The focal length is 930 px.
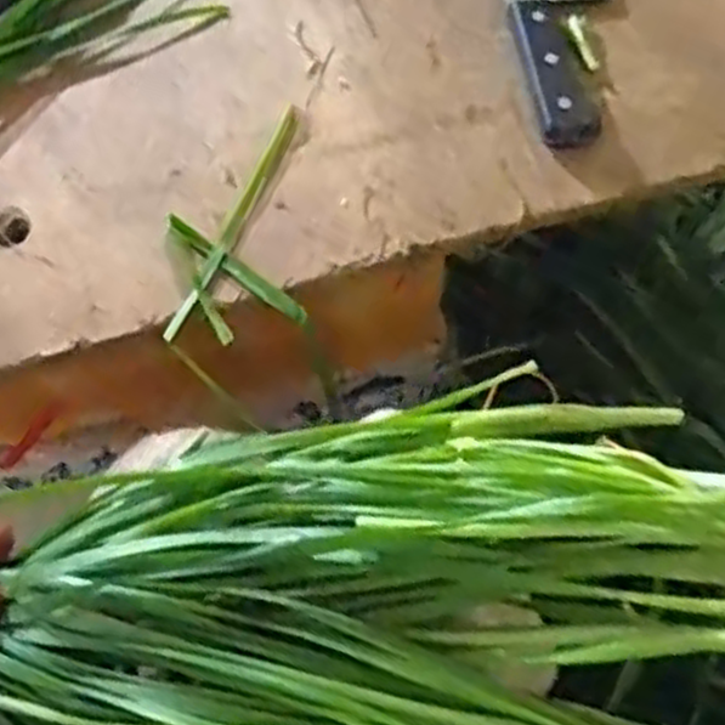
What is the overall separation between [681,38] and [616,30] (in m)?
0.04

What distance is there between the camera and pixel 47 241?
1.610ft

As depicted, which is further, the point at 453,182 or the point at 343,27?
the point at 343,27

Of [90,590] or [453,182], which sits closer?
[90,590]

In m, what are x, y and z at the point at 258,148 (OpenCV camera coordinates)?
(-0.058, -0.118, 0.520)

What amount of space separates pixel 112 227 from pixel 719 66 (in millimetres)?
354

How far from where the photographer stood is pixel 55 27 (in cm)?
55.7

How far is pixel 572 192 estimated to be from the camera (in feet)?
1.62

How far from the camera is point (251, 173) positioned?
51.3cm

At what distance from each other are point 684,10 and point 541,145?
0.455 feet

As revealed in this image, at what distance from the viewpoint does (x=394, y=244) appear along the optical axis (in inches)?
19.16

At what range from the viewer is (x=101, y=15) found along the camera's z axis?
562 mm

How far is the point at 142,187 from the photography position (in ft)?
1.65

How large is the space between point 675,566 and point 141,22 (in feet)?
1.43

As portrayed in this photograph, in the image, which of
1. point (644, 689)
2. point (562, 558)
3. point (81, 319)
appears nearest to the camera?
point (562, 558)

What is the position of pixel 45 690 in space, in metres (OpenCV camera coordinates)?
(-0.120, 0.124, 0.345)

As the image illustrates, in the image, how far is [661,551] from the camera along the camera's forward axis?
1.089 feet

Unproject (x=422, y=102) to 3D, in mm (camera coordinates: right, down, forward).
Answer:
(33, -146, 532)

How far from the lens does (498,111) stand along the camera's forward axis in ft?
1.71

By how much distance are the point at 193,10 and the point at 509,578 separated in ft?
1.31

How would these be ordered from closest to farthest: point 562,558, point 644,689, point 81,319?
point 562,558
point 81,319
point 644,689

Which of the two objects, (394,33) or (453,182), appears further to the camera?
(394,33)

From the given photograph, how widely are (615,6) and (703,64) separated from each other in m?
0.06
